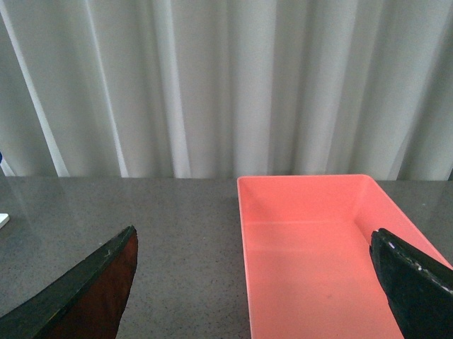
<question>Which way and how far, horizontally and vertically, to line the fingers up with the bin @ x=311, y=268 (cm)?</question>
<answer>13.0 cm to the right and 29.5 cm down, then it's aligned.</answer>
<question>Still short of the bin @ x=311, y=268 after the jaws advance 12 cm straight ahead? (Y/N)</question>
<answer>Y.</answer>
